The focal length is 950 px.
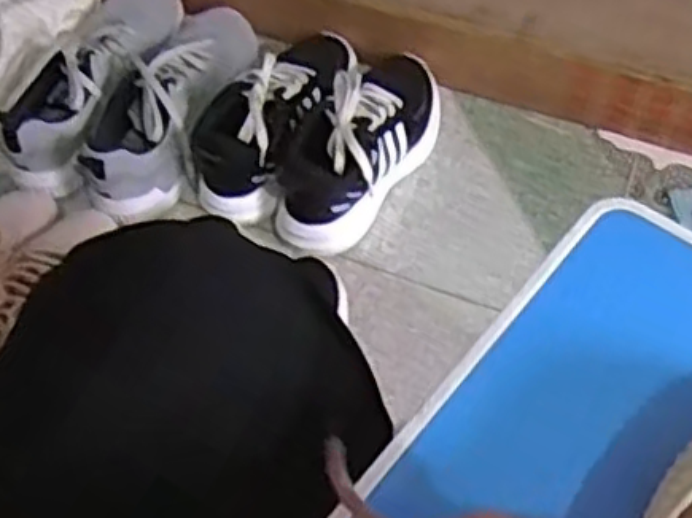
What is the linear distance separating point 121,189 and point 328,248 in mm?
209

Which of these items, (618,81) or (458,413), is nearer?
(458,413)

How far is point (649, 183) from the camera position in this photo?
0.947 meters

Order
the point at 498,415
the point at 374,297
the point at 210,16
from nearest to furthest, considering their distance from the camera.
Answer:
1. the point at 498,415
2. the point at 374,297
3. the point at 210,16

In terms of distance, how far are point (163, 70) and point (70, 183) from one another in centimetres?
15.0

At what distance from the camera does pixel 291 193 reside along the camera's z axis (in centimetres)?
90.9

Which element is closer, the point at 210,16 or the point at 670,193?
the point at 670,193

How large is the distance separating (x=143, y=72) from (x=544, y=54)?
0.402m

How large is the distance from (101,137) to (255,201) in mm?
179

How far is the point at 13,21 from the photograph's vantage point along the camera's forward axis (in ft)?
3.422

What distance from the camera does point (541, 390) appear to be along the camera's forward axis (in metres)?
0.367

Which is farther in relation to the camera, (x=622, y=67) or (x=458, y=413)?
(x=622, y=67)

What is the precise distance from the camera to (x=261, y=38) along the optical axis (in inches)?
42.59

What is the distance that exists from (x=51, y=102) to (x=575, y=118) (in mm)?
547

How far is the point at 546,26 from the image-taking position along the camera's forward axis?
948 millimetres

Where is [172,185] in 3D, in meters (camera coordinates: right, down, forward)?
(-0.174, -0.074, 0.961)

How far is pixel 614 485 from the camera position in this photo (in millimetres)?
349

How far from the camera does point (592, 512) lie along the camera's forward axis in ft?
1.130

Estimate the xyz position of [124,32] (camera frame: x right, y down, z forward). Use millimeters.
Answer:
(-238, -245, 1035)

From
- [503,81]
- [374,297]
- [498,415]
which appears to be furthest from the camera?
[503,81]

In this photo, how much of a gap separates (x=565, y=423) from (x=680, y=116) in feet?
2.154

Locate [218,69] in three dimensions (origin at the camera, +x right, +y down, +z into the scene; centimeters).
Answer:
(-13.5, -20.2, 101.5)

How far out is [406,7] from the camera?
0.999m
